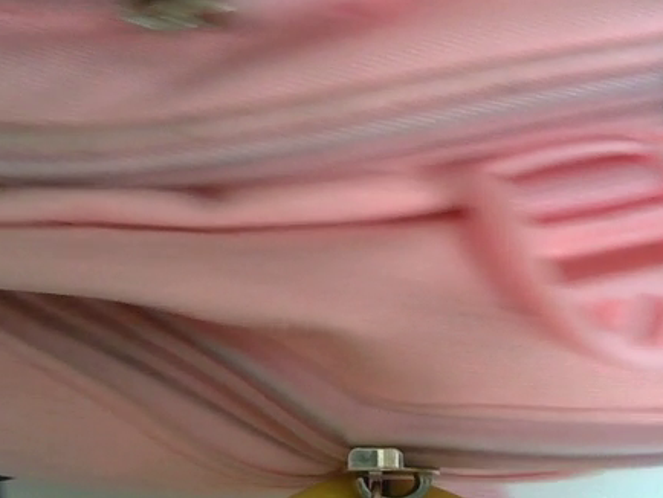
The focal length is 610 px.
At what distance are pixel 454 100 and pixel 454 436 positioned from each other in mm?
54

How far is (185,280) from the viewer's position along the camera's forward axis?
0.10m

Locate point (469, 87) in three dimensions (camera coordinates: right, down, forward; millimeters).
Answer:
(21, -25, 94)

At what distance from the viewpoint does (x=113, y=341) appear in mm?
111

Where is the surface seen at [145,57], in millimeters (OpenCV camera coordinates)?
(-29, -30, 99)

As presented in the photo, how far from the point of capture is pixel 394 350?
9.8 centimetres

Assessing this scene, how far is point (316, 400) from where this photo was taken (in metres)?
0.10

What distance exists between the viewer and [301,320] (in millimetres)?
98

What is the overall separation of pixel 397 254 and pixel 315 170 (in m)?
0.02

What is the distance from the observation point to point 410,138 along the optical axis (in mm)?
97

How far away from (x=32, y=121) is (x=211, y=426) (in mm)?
59

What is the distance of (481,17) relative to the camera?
0.317 feet

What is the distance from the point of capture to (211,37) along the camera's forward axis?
0.10m

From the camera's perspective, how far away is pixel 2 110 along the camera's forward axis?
0.10m

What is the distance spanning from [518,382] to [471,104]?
0.04 m

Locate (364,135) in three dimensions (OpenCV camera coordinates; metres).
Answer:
(0.005, -0.018, 0.096)

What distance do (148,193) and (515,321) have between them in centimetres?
6.3
